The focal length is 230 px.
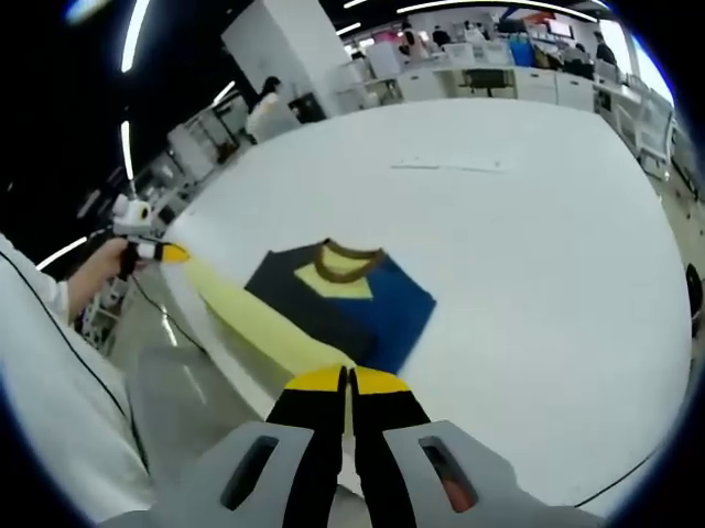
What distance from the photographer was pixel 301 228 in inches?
20.48

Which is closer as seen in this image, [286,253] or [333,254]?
[333,254]

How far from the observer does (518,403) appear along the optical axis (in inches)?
6.39

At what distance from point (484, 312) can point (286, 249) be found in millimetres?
395

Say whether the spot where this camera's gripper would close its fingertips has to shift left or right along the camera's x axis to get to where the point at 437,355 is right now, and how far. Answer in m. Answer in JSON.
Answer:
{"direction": "right", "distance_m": 0.090}

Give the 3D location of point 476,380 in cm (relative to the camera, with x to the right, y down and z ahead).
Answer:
(13.7, 12.3, 20.2)

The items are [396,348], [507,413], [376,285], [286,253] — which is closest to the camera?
[507,413]

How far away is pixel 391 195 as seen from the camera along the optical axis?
460 mm

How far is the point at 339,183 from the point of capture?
0.584m

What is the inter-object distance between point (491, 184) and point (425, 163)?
175 mm

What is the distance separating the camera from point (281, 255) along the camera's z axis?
1.546ft

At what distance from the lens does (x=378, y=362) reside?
0.258 metres

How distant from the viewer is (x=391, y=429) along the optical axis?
0.057 meters

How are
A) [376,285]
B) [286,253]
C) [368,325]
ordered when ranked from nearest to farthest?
[368,325] → [376,285] → [286,253]

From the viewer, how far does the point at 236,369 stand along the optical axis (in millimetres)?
343

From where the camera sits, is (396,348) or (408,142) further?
(408,142)

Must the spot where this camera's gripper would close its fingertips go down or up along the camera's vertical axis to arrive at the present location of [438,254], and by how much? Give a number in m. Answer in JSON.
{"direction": "up", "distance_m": 0.071}

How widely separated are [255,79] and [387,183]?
11.087 ft

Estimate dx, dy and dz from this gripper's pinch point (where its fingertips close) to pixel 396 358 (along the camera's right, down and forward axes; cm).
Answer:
(4.4, 5.3, 12.7)

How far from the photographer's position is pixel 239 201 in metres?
0.866

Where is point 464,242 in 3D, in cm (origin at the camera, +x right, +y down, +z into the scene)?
(17.2, -3.4, 31.7)

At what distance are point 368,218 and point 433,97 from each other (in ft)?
7.121

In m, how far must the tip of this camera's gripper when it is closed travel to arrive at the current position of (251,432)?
0.085

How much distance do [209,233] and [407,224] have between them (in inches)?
30.25

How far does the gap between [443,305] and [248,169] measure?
130.0 centimetres

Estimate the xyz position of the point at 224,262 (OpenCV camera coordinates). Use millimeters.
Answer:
(-348, -9, 591)

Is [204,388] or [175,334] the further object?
[175,334]
